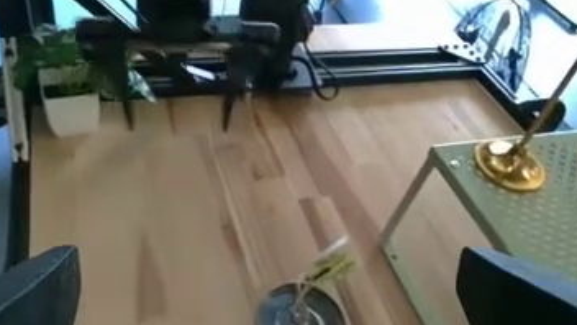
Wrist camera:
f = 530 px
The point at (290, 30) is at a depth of 76.3 centimeters.
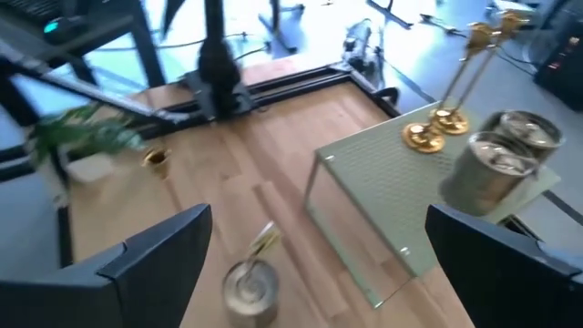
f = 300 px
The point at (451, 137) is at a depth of 51.0 centimeters.
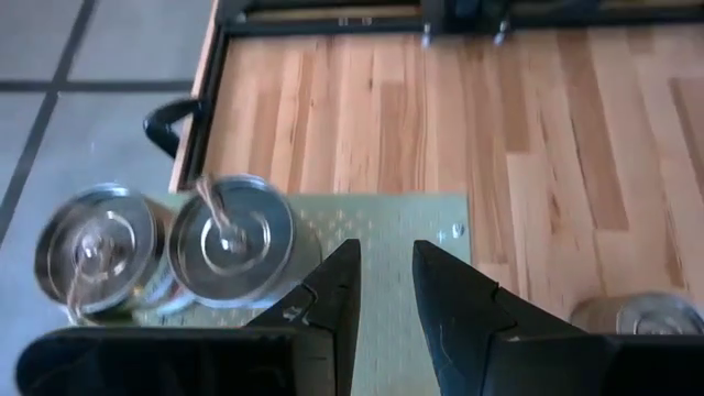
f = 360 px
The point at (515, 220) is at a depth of 43.1 centimeters.
